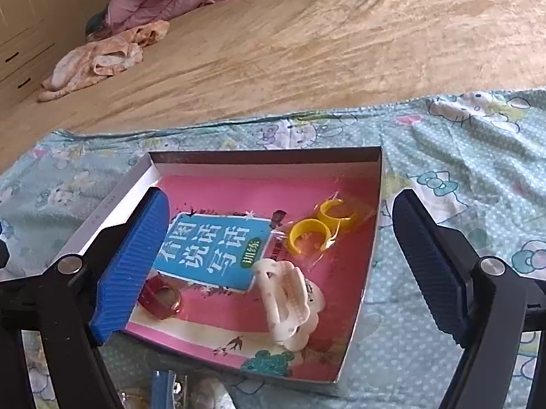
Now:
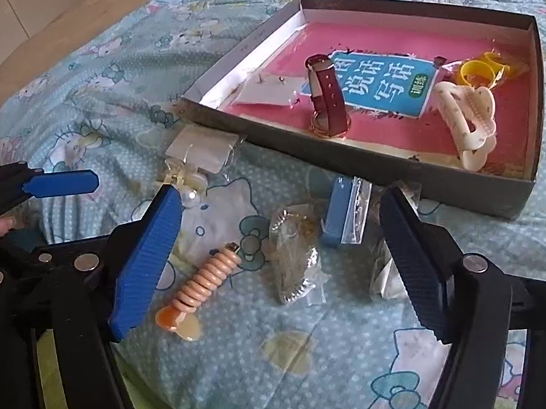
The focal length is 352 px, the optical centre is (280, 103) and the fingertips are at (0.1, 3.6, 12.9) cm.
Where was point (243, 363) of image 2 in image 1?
out of view
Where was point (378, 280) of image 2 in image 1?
out of view
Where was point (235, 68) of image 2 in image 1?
[88, 241]
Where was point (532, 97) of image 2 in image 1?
[370, 255]
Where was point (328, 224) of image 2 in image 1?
out of view
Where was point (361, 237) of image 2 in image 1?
out of view
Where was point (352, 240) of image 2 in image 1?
out of view
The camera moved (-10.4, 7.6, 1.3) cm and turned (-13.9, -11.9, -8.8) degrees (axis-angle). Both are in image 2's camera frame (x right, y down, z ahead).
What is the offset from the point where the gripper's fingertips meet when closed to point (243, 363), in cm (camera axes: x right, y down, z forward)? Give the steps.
Same point in image 1: out of view, so can't triangulate
Estimated depth ~ 17.3 cm
Right of the camera ~ -2.3 cm
Down from the camera ~ 16.0 cm
From the fingertips = (right, down, depth) - fingertips = (-2.3, 16.0, 17.3) - (0.1, 3.6, 12.9) = (-2.4, 12.4, 4.4) cm
If I closed now, would that point be between the fingertips? no
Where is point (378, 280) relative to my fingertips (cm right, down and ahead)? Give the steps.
Same point in image 1: out of view, so can't triangulate
Estimated depth ~ 17.9 cm
Right of the camera ~ 5.6 cm
Down from the camera ~ 10.2 cm
From the fingertips = (right, down, depth) - fingertips = (5.6, 10.2, 17.9) - (0.1, 3.6, 12.9) = (5.5, 6.6, 5.0) cm
If I closed now, would that point be between the fingertips? no
